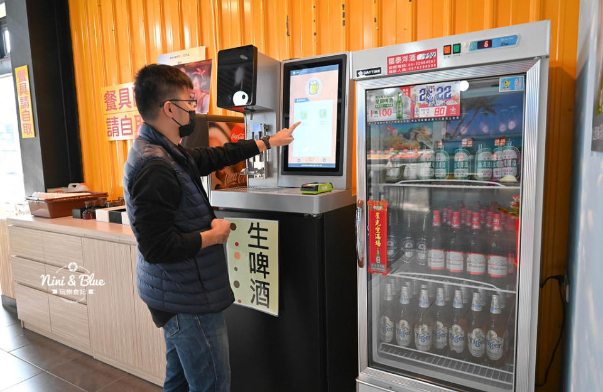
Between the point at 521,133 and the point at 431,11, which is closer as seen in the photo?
the point at 521,133

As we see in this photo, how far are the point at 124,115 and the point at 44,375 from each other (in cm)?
241

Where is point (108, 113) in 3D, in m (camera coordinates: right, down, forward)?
(-2.04, -0.87, 4.04)

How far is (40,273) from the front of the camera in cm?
353

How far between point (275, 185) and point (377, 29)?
1.15 metres

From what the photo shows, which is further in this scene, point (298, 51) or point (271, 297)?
point (298, 51)

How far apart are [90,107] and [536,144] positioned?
14.2 ft

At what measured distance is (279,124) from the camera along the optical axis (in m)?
2.30

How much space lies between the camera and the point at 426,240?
1979 mm

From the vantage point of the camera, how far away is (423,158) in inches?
72.3

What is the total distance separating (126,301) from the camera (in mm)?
2855

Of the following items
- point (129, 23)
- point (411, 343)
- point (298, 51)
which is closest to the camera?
point (411, 343)

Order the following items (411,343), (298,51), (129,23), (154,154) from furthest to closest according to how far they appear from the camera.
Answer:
(129,23)
(298,51)
(411,343)
(154,154)

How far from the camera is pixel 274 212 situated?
201cm

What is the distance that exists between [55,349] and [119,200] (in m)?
1.46

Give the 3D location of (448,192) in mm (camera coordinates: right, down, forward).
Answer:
(744, -17, 1930)

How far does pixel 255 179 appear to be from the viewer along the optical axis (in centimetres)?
238

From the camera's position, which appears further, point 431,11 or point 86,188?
point 86,188

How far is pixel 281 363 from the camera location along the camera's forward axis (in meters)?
2.07

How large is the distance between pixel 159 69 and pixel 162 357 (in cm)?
205

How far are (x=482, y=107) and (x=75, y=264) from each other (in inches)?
127

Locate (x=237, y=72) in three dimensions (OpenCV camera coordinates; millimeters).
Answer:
(-354, -686, 2125)

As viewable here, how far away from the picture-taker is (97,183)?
432cm
